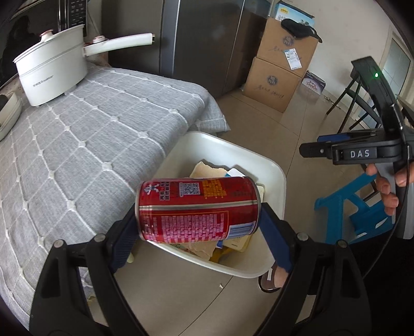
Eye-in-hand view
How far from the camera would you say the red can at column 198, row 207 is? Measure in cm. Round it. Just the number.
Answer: 10
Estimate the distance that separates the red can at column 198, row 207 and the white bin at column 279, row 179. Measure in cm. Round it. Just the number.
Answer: 24
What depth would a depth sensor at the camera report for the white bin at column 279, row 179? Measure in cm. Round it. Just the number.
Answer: 28
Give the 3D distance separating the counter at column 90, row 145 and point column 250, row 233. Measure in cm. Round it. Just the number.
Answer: 23
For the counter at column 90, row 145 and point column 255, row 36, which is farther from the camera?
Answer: point column 255, row 36
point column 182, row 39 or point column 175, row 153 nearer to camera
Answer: point column 175, row 153
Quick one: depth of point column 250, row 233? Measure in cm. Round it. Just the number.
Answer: 11
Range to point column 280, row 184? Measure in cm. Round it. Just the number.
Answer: 27
